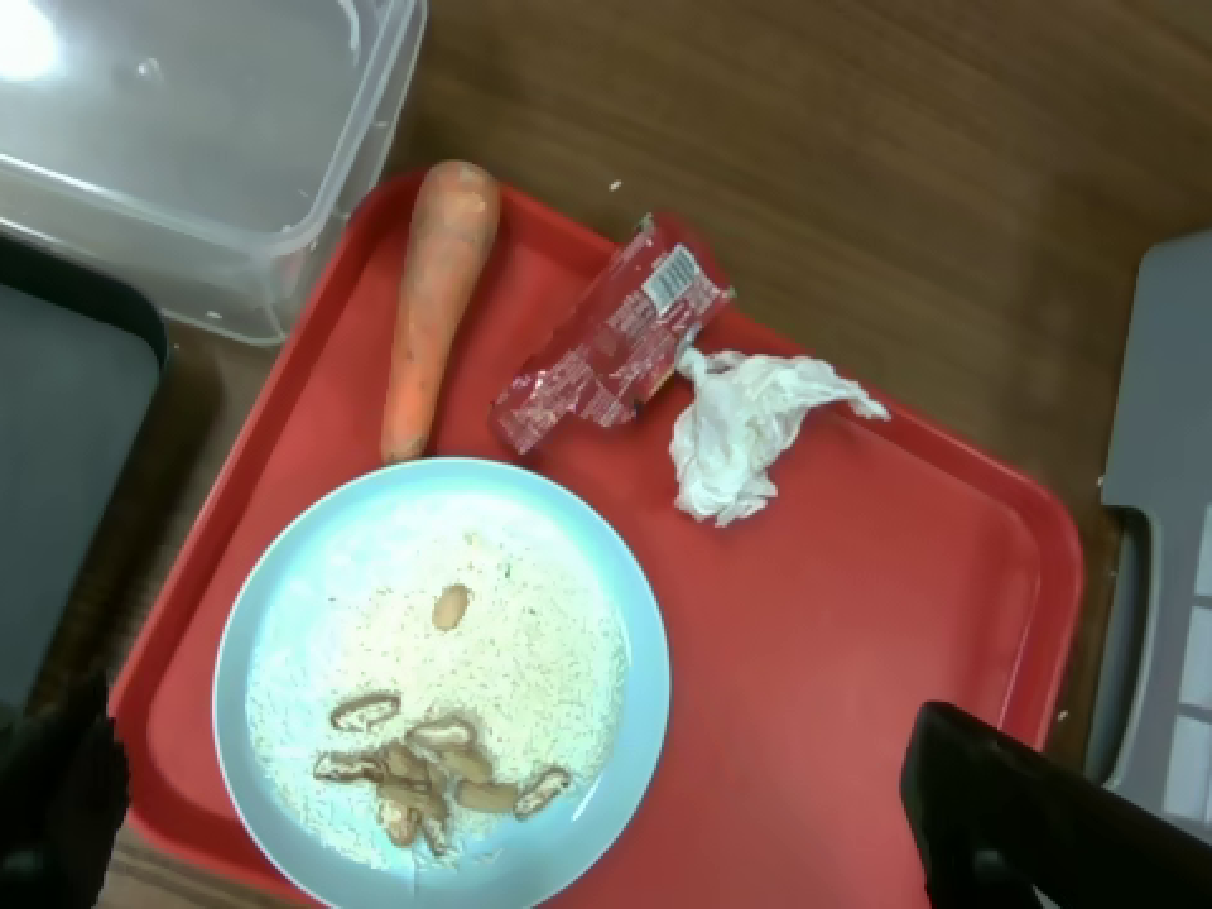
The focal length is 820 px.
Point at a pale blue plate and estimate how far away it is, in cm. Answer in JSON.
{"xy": [438, 677], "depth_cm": 33.8}
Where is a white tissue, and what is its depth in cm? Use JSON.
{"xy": [746, 425], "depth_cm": 36.0}
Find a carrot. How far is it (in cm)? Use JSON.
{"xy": [433, 304], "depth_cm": 33.5}
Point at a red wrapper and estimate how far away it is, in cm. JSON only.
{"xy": [609, 369], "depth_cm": 35.6}
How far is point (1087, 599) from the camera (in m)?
0.441
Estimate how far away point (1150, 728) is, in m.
0.387
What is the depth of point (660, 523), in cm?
37.9
